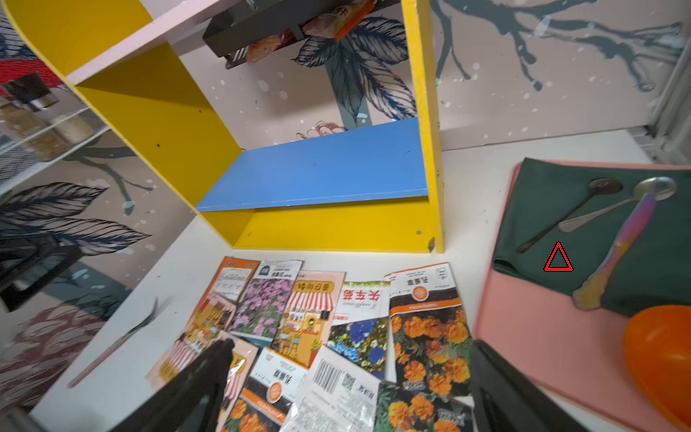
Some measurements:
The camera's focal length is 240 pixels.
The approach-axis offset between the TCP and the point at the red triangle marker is 23 centimeters.
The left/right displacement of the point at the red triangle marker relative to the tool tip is 31 centimeters right.
